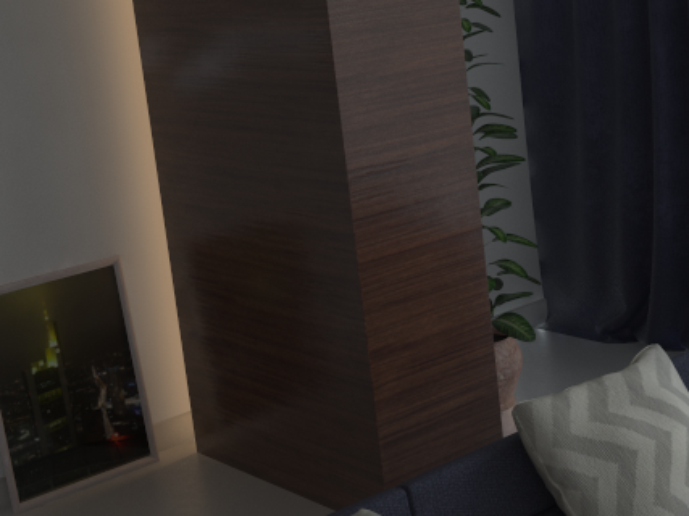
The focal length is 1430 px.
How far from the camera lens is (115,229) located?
476 centimetres

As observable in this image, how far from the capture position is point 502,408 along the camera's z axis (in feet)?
16.0

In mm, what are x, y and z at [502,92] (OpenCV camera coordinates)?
(617, -647, 5530)

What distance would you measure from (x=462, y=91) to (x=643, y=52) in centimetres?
129

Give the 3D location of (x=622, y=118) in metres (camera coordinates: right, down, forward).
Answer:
(1.02, -0.51, 5.15)

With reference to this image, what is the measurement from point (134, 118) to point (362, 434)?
4.53 feet

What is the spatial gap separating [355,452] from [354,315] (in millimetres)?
424

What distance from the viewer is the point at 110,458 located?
4.79 metres

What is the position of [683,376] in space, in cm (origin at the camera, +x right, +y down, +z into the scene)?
(81, 28, 335)

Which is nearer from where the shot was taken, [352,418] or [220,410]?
[352,418]

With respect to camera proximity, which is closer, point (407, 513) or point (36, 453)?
point (407, 513)

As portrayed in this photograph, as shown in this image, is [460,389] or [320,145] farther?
[460,389]

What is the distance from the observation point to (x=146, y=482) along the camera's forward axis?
15.5 feet

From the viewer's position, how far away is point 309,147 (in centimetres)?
395

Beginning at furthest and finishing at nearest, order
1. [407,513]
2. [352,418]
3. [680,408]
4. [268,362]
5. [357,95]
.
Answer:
[268,362]
[352,418]
[357,95]
[680,408]
[407,513]

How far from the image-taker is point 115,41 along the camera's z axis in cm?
467

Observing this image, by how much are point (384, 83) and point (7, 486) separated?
71.8 inches

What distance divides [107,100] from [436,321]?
53.9 inches

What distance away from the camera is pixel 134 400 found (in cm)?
483

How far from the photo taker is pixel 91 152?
4677 millimetres

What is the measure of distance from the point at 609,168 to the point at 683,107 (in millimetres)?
450

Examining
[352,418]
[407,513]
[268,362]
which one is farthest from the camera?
[268,362]

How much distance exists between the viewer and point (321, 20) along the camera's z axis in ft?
12.3
